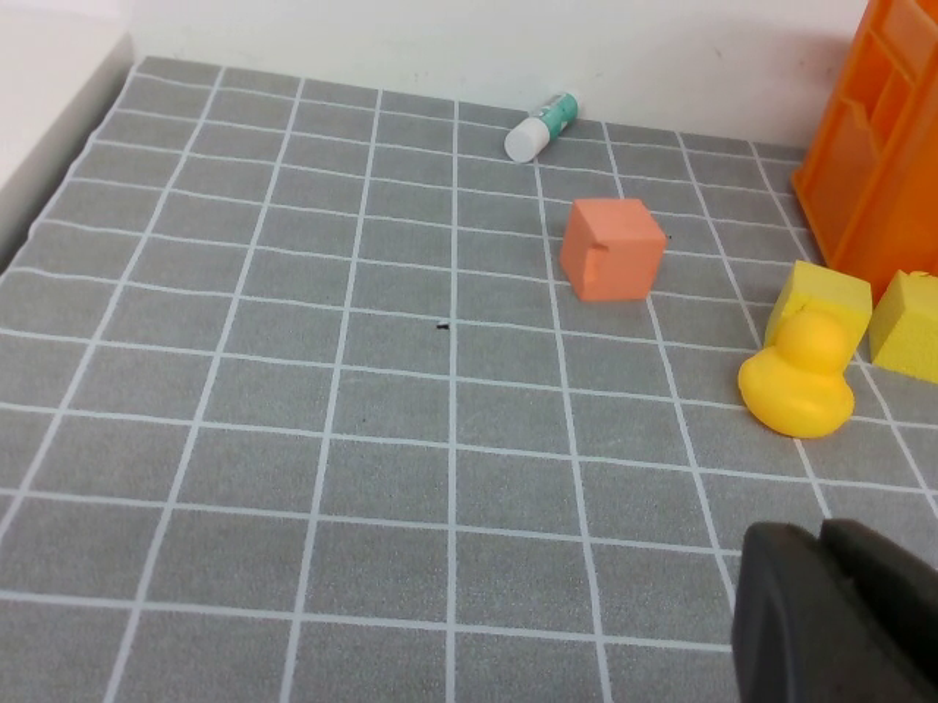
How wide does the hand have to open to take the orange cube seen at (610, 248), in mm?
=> 52 millimetres
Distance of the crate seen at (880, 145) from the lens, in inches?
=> 17.7 inches
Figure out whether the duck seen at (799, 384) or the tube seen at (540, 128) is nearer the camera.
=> the duck
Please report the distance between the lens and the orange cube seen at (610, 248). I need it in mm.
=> 422 millimetres
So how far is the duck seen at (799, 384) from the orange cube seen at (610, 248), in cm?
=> 10.6 centimetres
